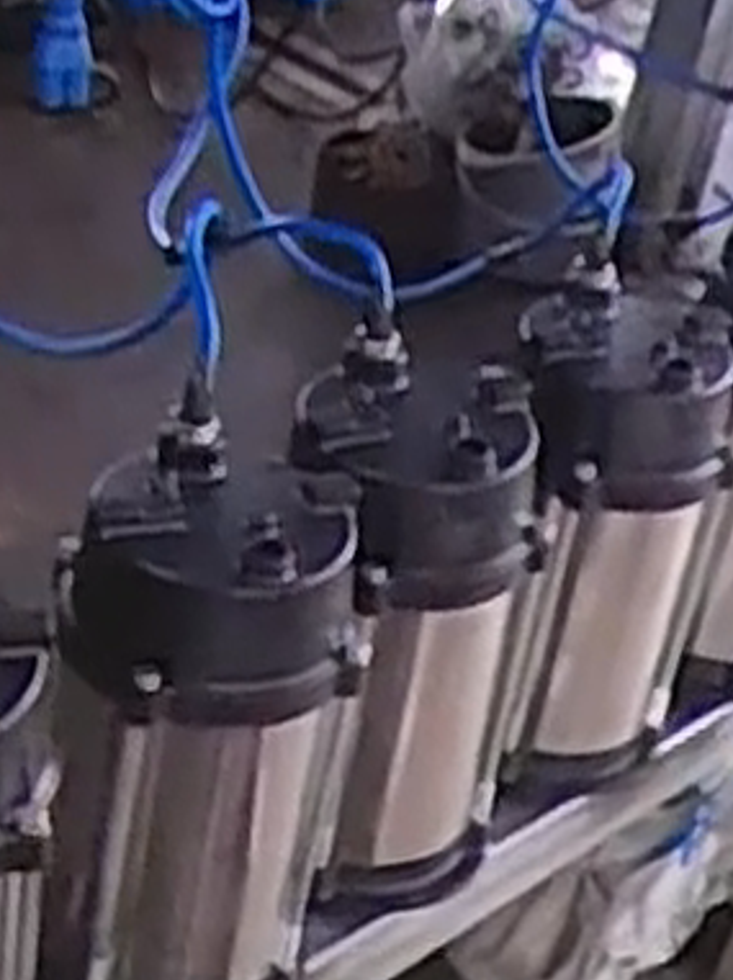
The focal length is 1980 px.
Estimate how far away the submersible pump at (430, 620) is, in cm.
96.2
